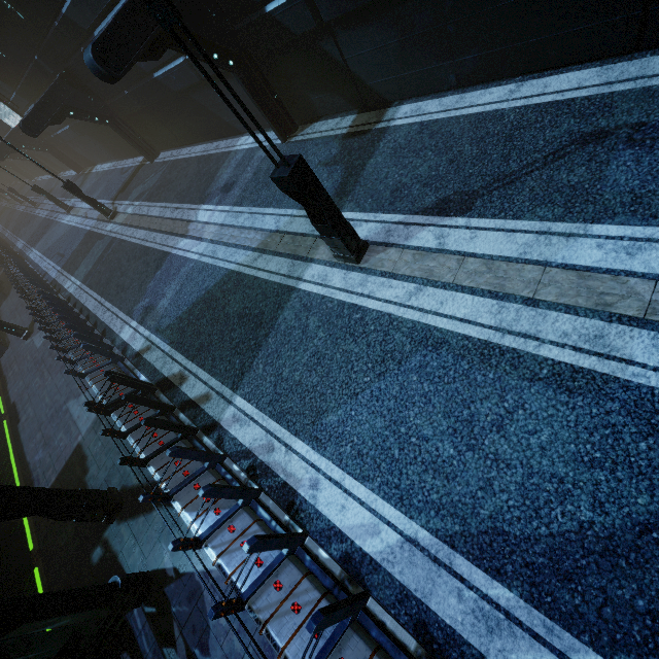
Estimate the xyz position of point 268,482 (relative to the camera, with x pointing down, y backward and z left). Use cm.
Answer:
(276, -594, 110)

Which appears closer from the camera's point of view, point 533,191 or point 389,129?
point 533,191

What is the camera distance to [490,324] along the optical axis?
5098 millimetres

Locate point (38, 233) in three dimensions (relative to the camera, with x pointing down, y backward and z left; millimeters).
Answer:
(-8282, -28344, 25022)

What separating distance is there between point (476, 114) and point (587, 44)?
6.51 ft

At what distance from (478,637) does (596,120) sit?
7.86 m

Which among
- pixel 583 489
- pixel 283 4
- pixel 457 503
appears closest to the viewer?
pixel 583 489

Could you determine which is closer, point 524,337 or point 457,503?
point 457,503

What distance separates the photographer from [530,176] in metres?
5.85

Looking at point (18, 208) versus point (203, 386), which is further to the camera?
point (18, 208)

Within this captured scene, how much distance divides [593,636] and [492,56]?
954 centimetres

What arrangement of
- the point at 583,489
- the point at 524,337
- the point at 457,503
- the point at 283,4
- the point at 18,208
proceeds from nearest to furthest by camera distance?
the point at 583,489, the point at 457,503, the point at 524,337, the point at 283,4, the point at 18,208

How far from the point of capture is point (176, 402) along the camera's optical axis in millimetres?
8328

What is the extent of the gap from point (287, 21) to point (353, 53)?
1780mm

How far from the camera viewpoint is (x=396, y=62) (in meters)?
8.00

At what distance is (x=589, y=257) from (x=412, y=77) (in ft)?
21.0

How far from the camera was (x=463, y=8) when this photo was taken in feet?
21.1

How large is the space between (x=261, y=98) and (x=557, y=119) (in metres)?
8.41

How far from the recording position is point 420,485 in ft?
15.2

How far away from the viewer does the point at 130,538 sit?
7.12 metres

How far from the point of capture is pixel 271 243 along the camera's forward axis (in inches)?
360

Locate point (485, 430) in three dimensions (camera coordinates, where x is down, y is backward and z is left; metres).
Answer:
(1.39, -4.52, -2.14)

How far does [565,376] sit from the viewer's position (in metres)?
4.31
